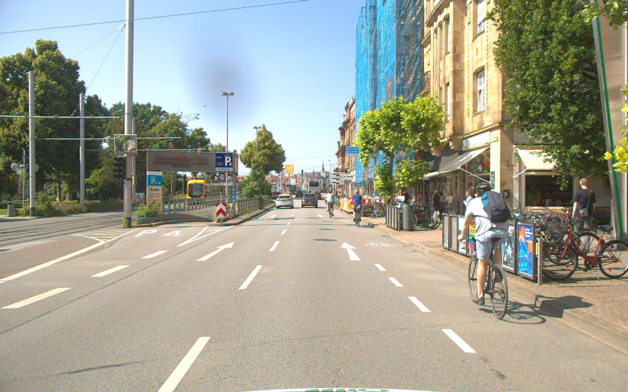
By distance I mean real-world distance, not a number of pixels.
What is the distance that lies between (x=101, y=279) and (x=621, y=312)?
8.87 m

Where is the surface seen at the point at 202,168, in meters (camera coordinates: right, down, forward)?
(-7.23, -1.44, 32.79)

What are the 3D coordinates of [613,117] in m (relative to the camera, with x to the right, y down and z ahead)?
(7.57, -1.85, 13.61)

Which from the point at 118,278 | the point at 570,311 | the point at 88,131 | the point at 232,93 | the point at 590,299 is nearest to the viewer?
the point at 570,311

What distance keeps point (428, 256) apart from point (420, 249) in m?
1.80

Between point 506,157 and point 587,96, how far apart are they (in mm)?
4743

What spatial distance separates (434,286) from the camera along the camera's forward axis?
30.4ft

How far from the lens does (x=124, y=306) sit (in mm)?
7634

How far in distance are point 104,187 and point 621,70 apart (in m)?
67.2

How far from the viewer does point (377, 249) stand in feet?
51.4

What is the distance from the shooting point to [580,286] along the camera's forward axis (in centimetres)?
865

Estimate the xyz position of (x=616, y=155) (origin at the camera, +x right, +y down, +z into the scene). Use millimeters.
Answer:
(4262, -516, 7585)

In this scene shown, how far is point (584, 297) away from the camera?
7.79 metres

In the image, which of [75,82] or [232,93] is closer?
[75,82]

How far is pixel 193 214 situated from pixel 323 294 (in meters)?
34.4

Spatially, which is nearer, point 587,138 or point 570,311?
point 570,311

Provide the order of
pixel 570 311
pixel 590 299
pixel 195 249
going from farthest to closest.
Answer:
pixel 195 249 → pixel 590 299 → pixel 570 311

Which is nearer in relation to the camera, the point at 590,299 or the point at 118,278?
the point at 590,299

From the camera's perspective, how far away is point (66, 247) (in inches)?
677

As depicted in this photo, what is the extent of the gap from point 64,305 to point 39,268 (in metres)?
5.16

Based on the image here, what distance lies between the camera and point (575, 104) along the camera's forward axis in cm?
1787

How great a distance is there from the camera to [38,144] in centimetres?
4638

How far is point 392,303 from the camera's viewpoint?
25.6 ft
